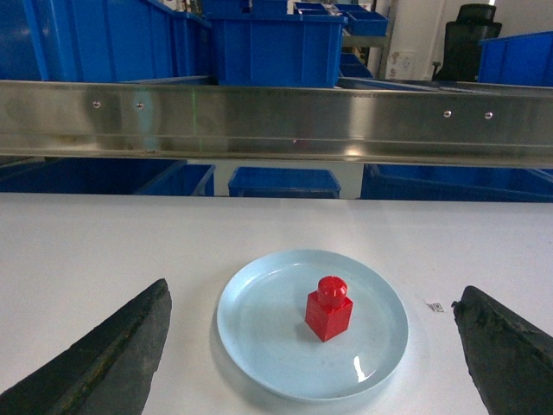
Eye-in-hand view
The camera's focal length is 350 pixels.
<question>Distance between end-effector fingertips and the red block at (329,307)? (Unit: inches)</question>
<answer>8.4in</answer>
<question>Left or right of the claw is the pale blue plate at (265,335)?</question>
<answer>left</answer>
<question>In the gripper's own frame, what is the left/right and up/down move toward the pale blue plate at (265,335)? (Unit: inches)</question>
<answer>1.1in to the left, 7.5in down</answer>
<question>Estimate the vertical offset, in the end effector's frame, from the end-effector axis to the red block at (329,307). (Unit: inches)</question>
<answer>6.0in down</answer>
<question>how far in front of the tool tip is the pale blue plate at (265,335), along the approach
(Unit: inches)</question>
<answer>5.9in</answer>
